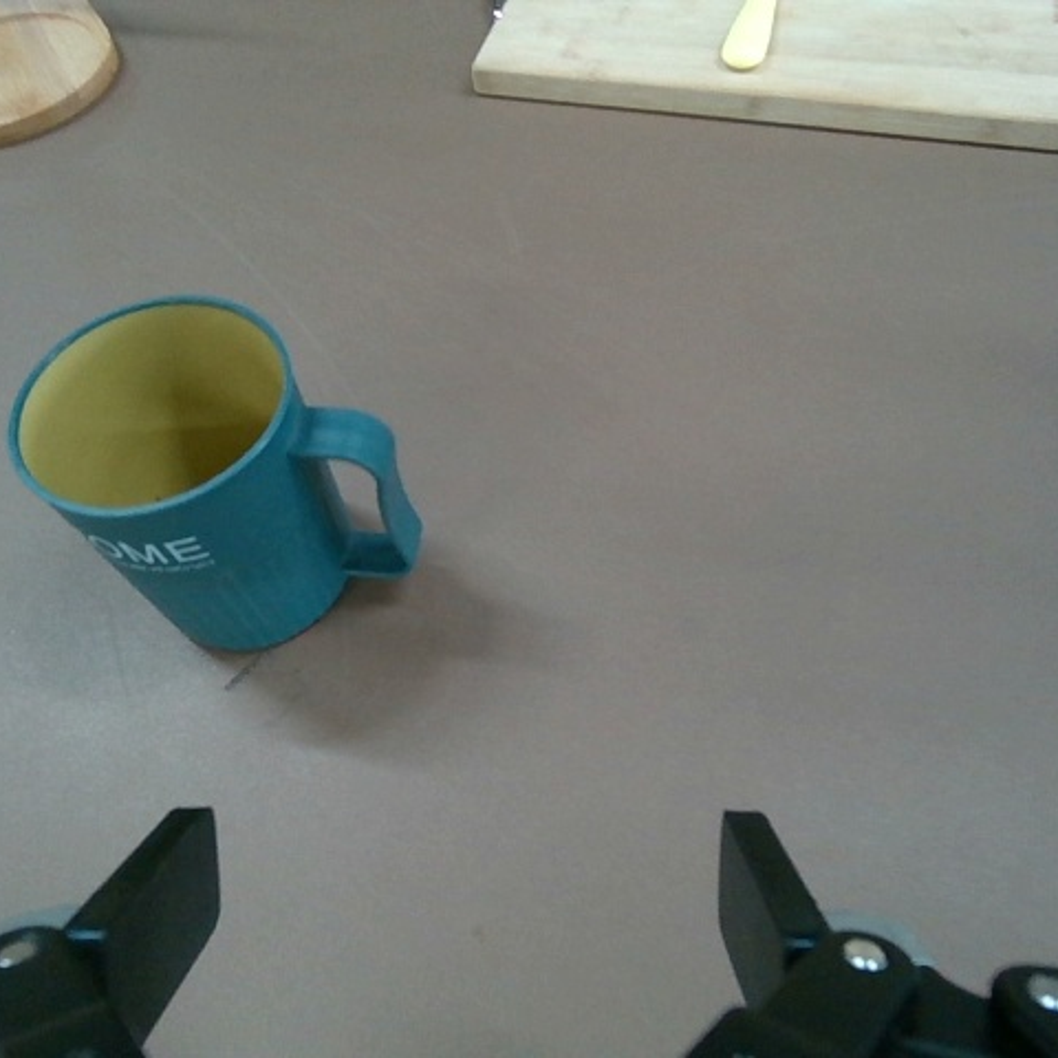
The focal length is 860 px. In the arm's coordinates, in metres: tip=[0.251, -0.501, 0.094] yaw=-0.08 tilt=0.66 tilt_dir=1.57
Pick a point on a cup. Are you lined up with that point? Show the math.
Cup: pixel (166, 428)
Going straight down, the gripper lands at: (512, 938)
Error right in the picture ≈ -0.119 m
Error up in the picture ≈ 0.162 m
Picture right, in the arm's axes = (cos(yaw), sin(yaw)) = (cos(-0.08), sin(-0.08)) = (0.997, -0.080)
Picture up, in the arm's axes = (-sin(yaw), cos(yaw)) = (0.080, 0.997)
Move = error right × picture right + error up × picture up = -0.119 × (0.997, -0.080) + 0.162 × (0.080, 0.997) = (-0.106, 0.171) m
New position = tip + move = (0.251, -0.501) + (-0.106, 0.171) = (0.145, -0.330) m
Distance to move = √((-0.106)² + 0.171²) = 0.201 m
Lined up (within 0.02 m)? 0.201 ≥ 0.02, so no
